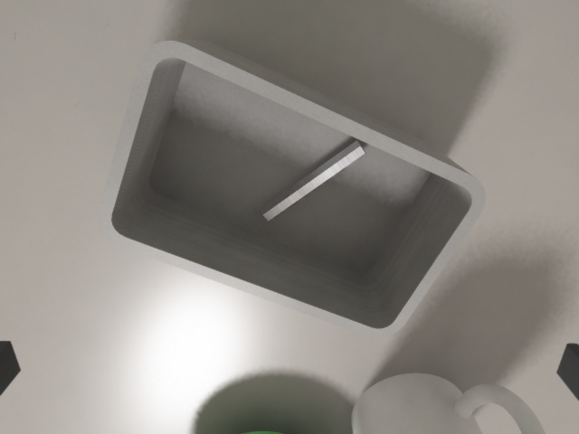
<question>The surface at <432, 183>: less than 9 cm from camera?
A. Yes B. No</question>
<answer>B</answer>
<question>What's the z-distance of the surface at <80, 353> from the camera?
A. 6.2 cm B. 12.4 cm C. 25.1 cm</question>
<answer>C</answer>
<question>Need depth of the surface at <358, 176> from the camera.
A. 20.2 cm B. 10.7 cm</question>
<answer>A</answer>
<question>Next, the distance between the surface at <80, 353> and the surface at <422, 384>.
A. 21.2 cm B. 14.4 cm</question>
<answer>A</answer>
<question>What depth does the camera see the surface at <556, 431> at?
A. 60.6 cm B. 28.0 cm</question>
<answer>B</answer>
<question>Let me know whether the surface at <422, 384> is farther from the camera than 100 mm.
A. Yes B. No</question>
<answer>A</answer>
